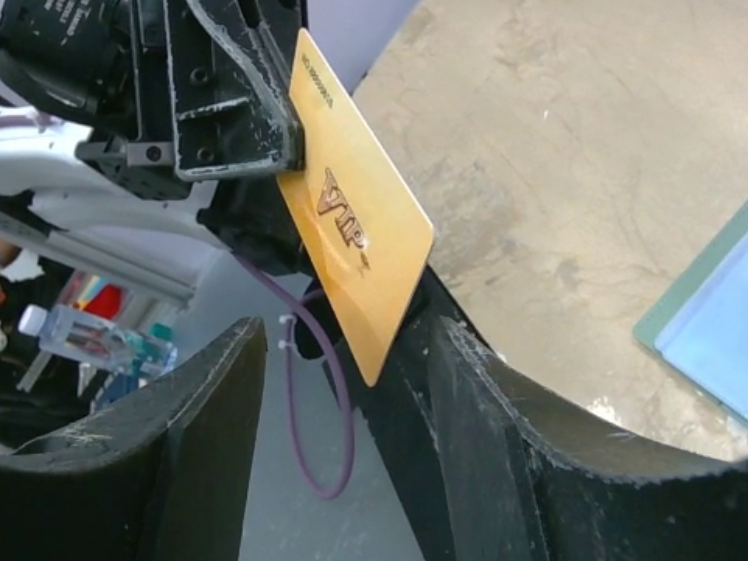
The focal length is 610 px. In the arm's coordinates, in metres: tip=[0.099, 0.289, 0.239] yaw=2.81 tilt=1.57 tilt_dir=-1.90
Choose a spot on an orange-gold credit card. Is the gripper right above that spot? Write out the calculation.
Orange-gold credit card: at (364, 229)
Where the gripper would land: (361, 340)
Gap right in the picture ≈ 0.016 m
Gap up in the picture ≈ 0.019 m
Picture right, in the arm's axes = (cos(yaw), sin(yaw)) = (cos(2.81), sin(2.81)) = (-0.946, 0.326)
Picture up, in the arm's axes = (-sin(yaw), cos(yaw)) = (-0.326, -0.946)
Move = gap right × picture right + gap up × picture up = 0.016 × (-0.946, 0.326) + 0.019 × (-0.326, -0.946) = (-0.021, -0.013) m
New position = tip + move = (0.099, 0.289) + (-0.021, -0.013) = (0.078, 0.276) m
Length of the move = √((-0.021)² + (-0.013)²) = 0.025 m
Lined up (within 0.02 m)? 0.025 ≥ 0.02, so no
